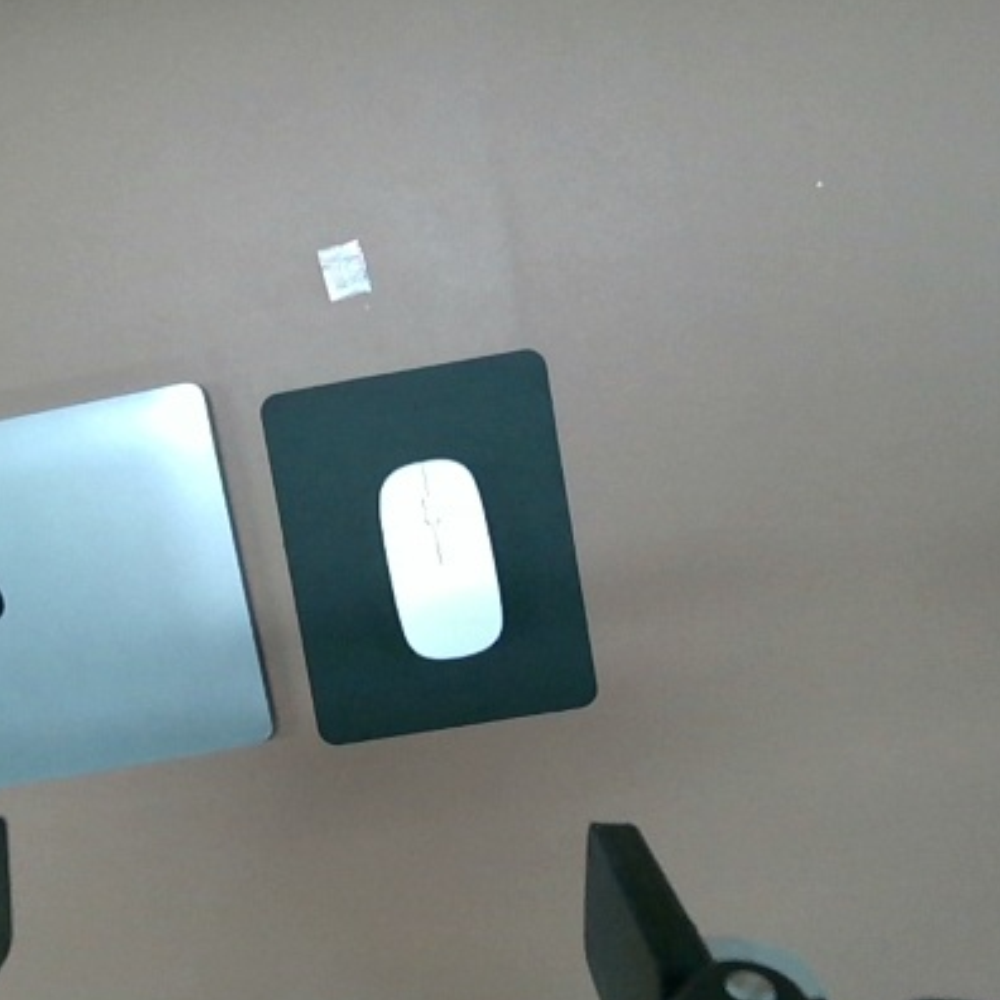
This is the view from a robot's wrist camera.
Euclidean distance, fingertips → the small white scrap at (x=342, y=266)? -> 42.1 cm
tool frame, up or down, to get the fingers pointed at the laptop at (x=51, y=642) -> down
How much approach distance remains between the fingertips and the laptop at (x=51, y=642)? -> 39.5 cm
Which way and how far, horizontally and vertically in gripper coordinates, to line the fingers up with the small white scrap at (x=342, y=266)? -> left: 0.1 cm, up: 14.5 cm
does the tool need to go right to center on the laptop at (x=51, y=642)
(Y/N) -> N
